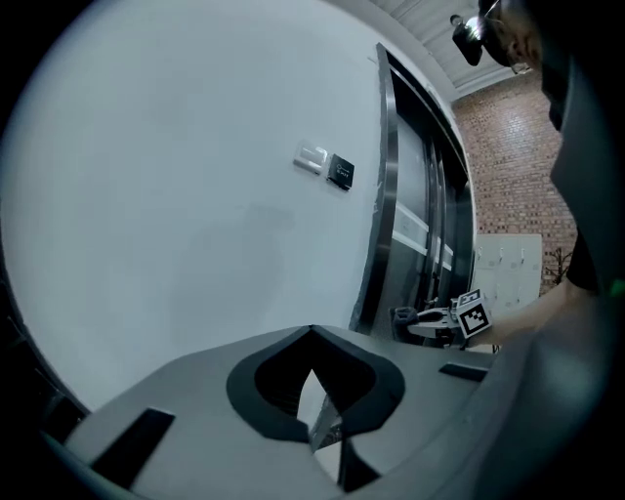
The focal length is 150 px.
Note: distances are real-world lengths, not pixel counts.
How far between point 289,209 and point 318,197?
8.9cm

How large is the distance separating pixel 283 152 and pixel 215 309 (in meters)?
0.407

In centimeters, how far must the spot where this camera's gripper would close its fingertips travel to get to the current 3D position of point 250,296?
25.4

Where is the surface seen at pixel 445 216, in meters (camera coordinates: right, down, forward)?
(1.197, -0.270, 1.037)

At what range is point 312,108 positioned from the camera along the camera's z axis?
1.204 ft

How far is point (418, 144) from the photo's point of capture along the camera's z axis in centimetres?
98.4

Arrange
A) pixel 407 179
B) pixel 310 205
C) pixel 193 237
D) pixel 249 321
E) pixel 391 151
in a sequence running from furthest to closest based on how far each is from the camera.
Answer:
pixel 407 179
pixel 391 151
pixel 310 205
pixel 249 321
pixel 193 237

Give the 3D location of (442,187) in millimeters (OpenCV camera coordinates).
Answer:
(1212, -542, 1045)

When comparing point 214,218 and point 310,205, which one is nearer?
point 214,218

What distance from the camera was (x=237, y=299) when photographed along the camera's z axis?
297 mm

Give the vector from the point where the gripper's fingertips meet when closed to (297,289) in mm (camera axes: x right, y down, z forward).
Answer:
(-44, 53, 245)

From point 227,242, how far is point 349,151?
0.444 meters

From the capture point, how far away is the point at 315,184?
0.376 metres

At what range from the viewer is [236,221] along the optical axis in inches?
11.71

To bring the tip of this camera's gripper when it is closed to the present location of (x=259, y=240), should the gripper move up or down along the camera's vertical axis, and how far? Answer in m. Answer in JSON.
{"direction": "up", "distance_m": 0.066}

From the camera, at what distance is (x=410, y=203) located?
863 millimetres

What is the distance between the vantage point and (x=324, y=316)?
0.384 meters

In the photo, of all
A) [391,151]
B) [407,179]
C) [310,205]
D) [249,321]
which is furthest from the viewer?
[407,179]

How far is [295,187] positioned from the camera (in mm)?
352

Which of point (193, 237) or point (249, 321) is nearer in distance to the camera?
point (193, 237)

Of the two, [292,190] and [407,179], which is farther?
[407,179]

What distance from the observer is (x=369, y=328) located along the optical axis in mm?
417

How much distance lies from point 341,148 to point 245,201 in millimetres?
334

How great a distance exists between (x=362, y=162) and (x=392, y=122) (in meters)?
0.317

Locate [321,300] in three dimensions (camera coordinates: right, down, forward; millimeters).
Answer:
(27, 145, 382)

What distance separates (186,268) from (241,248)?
12.9 centimetres

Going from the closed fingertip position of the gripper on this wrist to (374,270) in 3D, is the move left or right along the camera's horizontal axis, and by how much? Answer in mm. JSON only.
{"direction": "right", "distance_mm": 181}
